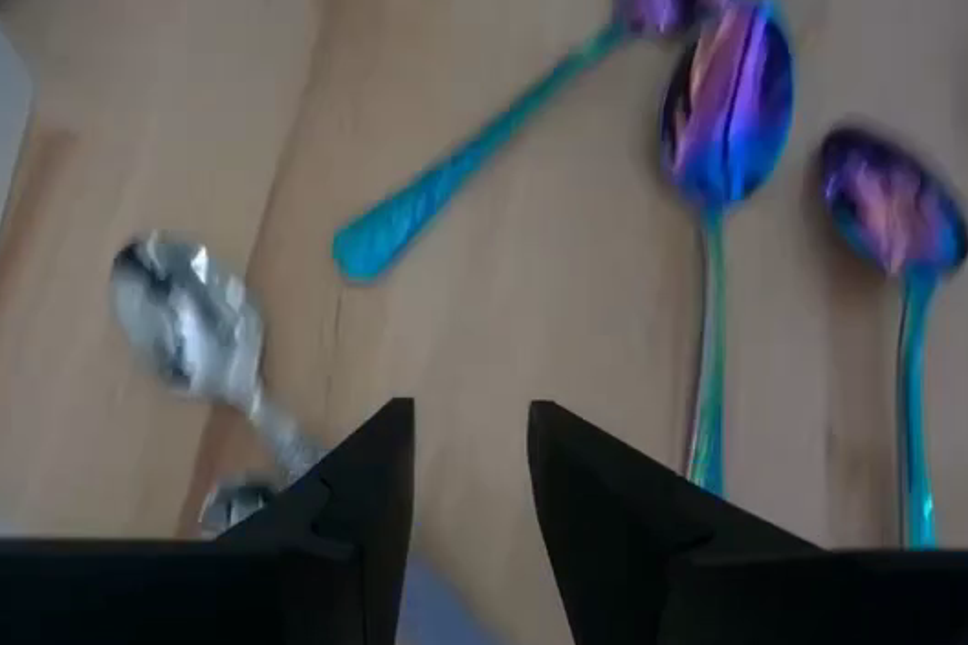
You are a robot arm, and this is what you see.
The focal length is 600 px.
If the purple-blue iridescent spoon at column 895, row 213 were pushed straight away from the rainbow spoon at column 374, row 239, which way would it move from the camera's view, left or right?
right
Would a block dropped immediately to the image-right of the rainbow spoon at column 374, row 239 crowd the space between the rainbow spoon at column 374, row 239 and the purple-blue iridescent spoon at column 895, row 213?
yes
